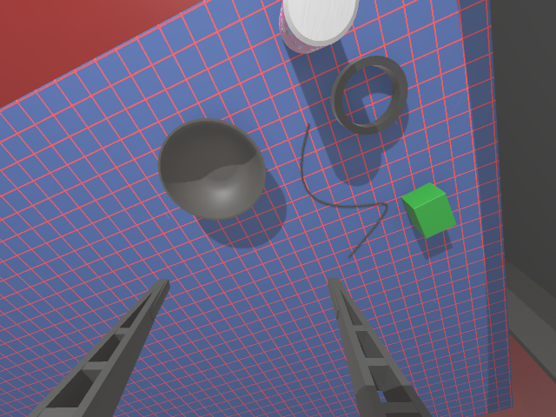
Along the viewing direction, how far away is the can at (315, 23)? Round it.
0.24 meters
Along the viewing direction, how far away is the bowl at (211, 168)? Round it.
0.42 meters
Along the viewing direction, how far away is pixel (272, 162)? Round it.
0.42 meters
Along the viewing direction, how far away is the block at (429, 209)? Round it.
0.42 meters
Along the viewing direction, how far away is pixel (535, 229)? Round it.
0.91 meters
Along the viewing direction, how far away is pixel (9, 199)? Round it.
0.44 meters
